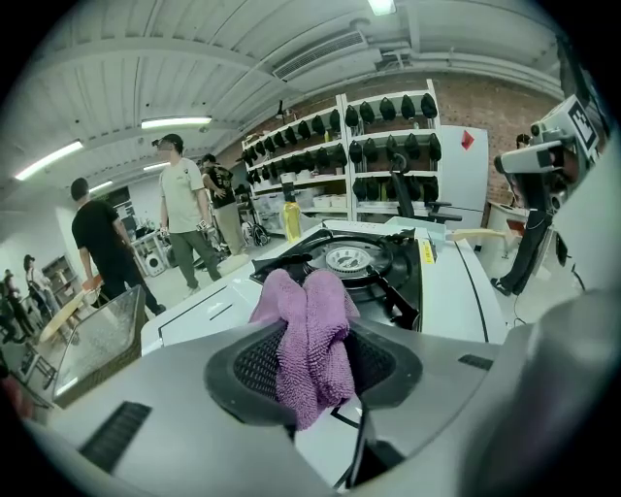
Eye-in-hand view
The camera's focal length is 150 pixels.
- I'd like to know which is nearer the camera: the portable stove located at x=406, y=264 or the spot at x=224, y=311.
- It looks like the portable stove located at x=406, y=264 is nearer.
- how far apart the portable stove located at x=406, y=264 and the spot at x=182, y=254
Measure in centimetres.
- Straight line: 187 centimeters.
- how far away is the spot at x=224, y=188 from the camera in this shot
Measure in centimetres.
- Roughly 197 centimeters.
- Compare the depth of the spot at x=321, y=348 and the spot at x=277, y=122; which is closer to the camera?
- The spot at x=321, y=348 is closer.
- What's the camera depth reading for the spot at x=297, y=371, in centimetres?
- Around 6 centimeters.
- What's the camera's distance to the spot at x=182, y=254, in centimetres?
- The camera is 129 centimeters from the spot at x=182, y=254.
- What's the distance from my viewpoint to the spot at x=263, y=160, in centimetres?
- It's 244 centimeters away.
